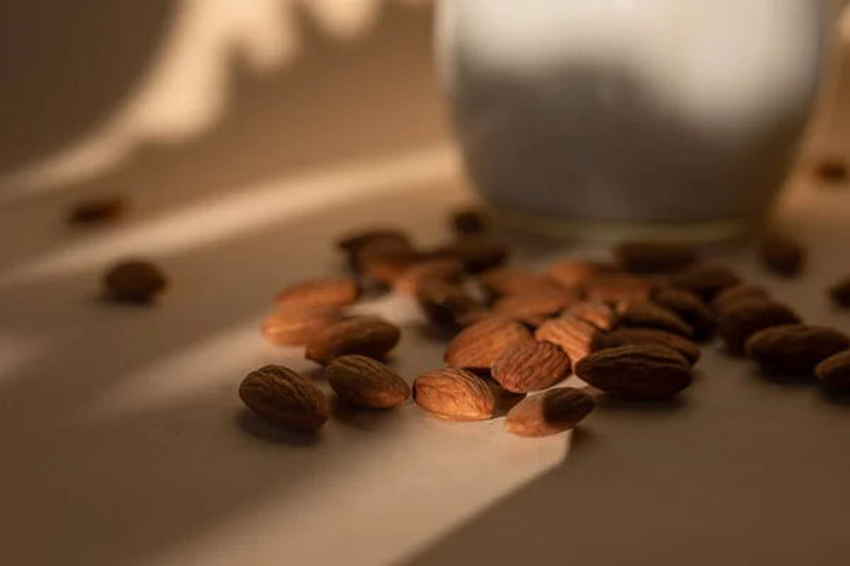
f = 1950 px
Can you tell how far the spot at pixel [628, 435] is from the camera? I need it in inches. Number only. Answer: 15.1
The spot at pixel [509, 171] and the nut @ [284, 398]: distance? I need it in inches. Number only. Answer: 5.7
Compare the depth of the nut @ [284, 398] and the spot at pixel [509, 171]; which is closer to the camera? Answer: nut @ [284, 398]
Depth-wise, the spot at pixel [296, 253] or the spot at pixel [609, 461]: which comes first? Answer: spot at pixel [609, 461]
